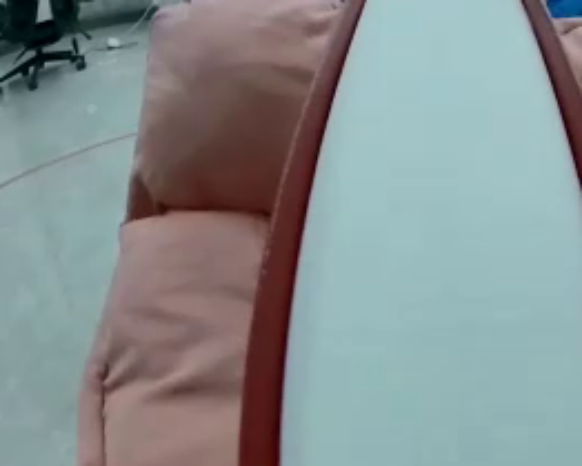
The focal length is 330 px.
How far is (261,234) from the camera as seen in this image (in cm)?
26.9

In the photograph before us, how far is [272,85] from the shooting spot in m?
0.24

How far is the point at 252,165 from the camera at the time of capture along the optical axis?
0.26m

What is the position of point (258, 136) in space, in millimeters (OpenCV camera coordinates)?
(-23, -64, 250)

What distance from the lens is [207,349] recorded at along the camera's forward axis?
0.697 ft

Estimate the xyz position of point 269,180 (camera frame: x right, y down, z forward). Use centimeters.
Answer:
(-1.5, -3.7, 26.3)

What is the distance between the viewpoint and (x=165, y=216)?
283 mm

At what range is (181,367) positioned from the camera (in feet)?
0.68

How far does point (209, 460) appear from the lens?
167mm

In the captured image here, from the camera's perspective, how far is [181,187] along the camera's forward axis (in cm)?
27.5

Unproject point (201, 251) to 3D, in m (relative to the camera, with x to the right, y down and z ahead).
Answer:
(-0.062, 0.011, 0.256)

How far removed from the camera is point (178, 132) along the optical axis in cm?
26.0
